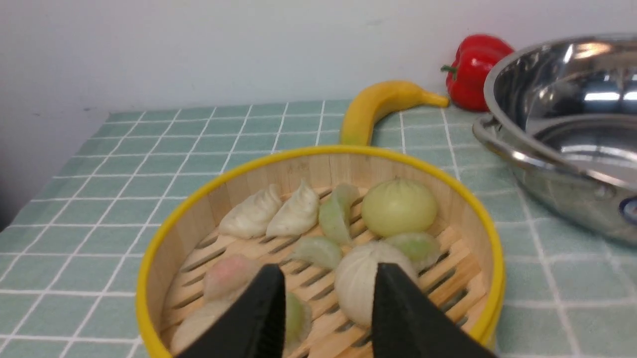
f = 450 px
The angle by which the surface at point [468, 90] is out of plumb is 1°.
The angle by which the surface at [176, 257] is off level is 85°.
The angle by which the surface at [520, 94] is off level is 69°.
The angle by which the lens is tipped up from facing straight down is 54°.
